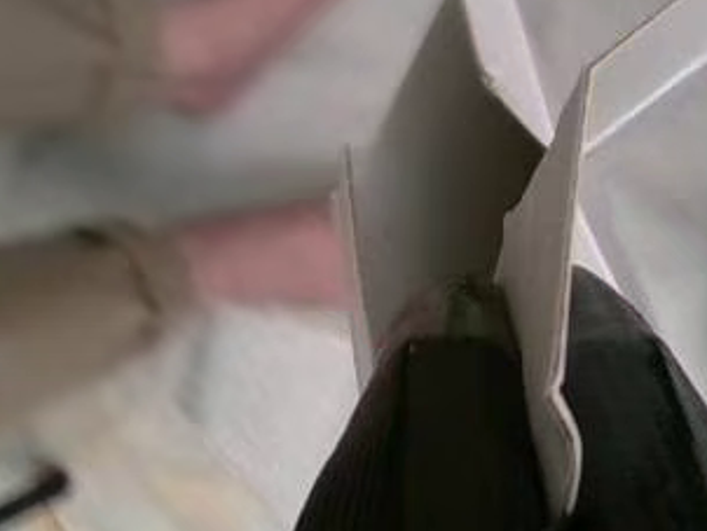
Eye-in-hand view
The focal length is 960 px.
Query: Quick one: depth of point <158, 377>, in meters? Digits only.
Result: 0.742
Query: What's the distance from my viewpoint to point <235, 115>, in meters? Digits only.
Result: 0.691
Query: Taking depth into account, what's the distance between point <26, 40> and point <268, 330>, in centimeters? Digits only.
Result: 29.9
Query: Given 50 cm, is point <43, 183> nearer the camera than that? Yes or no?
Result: no
